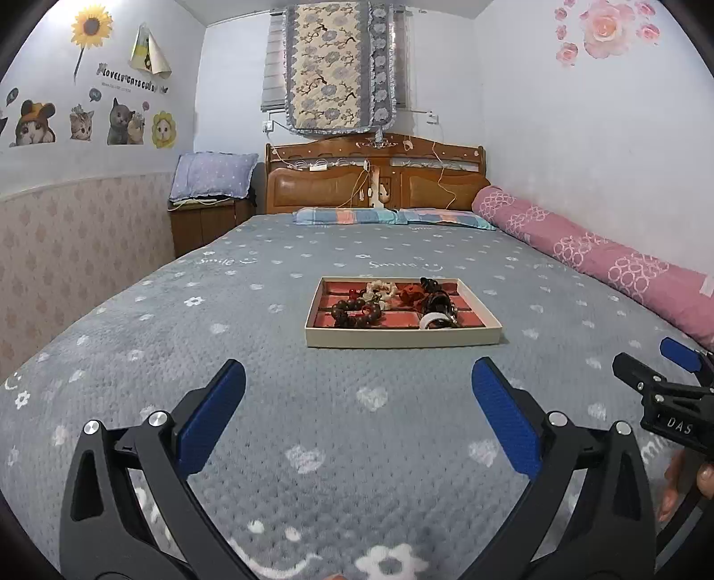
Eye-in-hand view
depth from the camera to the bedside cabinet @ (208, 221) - 1.76 m.
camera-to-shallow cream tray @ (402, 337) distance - 0.42 m.
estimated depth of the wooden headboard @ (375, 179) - 1.98 m.
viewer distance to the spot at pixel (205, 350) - 0.39 m.
